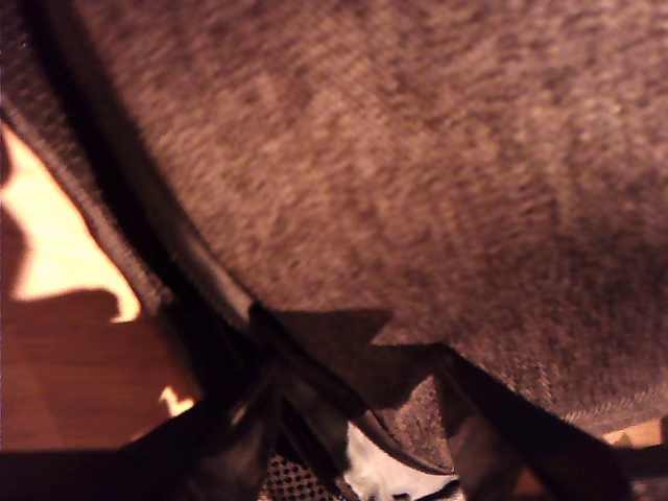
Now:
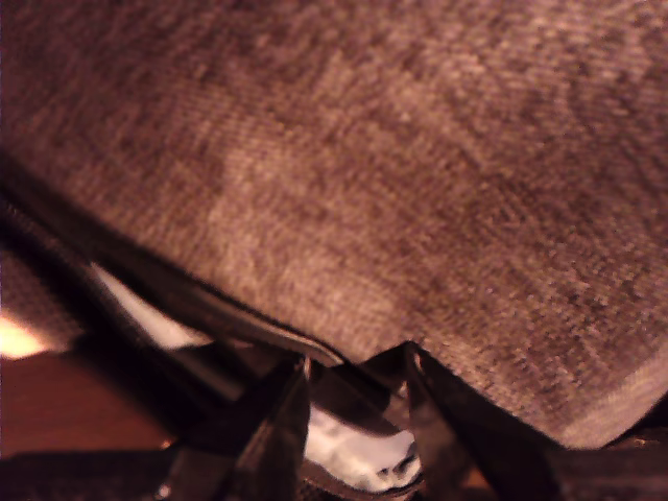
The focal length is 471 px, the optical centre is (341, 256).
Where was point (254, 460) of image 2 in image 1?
on the gripper
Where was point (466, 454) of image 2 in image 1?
on the gripper
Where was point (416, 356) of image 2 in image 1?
on the gripper
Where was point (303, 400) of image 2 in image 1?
on the gripper
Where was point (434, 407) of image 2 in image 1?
on the gripper
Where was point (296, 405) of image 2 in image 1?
on the gripper
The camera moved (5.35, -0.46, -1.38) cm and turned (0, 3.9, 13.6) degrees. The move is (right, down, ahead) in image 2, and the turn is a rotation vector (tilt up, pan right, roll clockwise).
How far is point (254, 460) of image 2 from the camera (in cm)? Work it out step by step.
Match in image 1: it moves with the camera, so can't triangulate
Estimated depth ≈ 8.2 cm
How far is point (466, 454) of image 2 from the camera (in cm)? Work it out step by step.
Match in image 1: it moves with the camera, so can't triangulate
Estimated depth ≈ 8.2 cm
